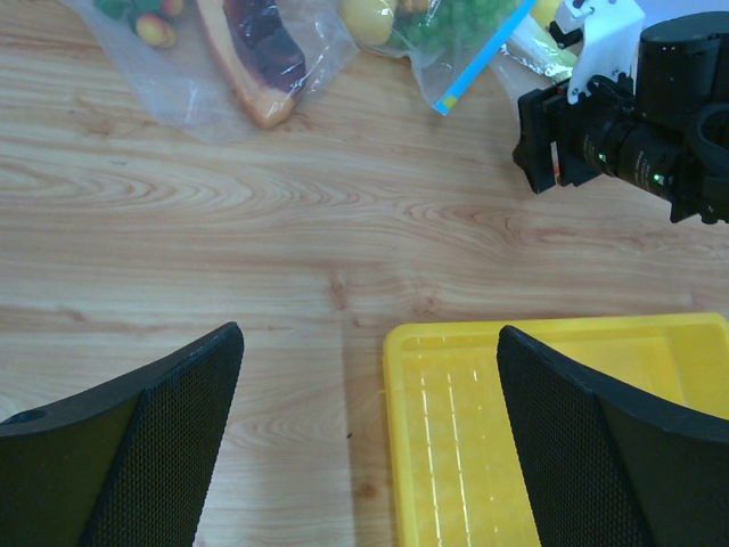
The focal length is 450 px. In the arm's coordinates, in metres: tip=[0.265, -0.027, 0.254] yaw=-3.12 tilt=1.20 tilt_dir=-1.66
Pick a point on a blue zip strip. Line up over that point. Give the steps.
Blue zip strip: pixel (484, 58)
Going straight down, the gripper lands at: (293, 390)
Error right in the image ≈ 0.168 m
Error up in the image ≈ 0.329 m
Image right, in the arm's axes = (cos(yaw), sin(yaw)) = (cos(-3.12), sin(-3.12)) = (-1.000, -0.022)
Image up, in the arm's axes = (-sin(yaw), cos(yaw)) = (0.022, -1.000)
Move = error right × image right + error up × image up = 0.168 × (-1.000, -0.022) + 0.329 × (0.022, -1.000) = (-0.161, -0.333) m
Goal = tip + move = (0.265, -0.027) + (-0.161, -0.333) = (0.104, -0.360) m
Distance to move = √((-0.161)² + (-0.333)²) = 0.370 m
Lined up before the move (within 0.02 m)? 0.370 ≥ 0.02, so no
